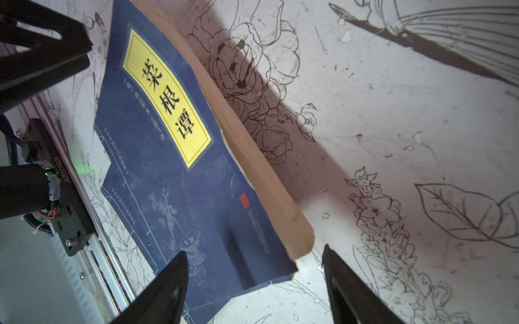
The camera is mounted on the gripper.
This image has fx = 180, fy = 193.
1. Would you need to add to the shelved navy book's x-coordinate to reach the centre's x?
yes
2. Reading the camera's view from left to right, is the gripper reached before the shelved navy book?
no
